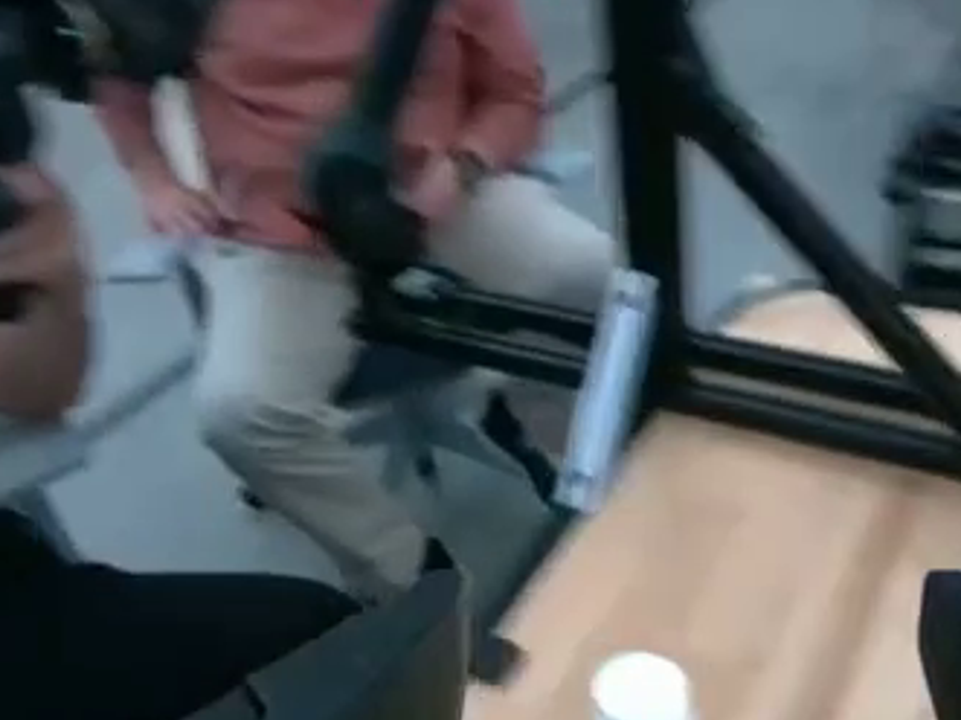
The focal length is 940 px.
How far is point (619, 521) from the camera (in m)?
0.574
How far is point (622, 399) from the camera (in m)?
0.588
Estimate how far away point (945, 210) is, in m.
0.239
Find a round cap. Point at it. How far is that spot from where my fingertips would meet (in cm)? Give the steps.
Where the fingertips would meet: at (691, 604), depth ≈ 10.9 cm
Round cap: at (643, 692), depth ≈ 39.5 cm
Forward = object depth - fingertip depth = 39.5 - 10.9 = 28.6 cm
Right of the fingertips ≈ 0.7 cm
Down from the fingertips ≈ 8.6 cm
Distance = √(forward² + right² + down²) = √(28.6² + 0.7² + 8.6²) = 29.9 cm
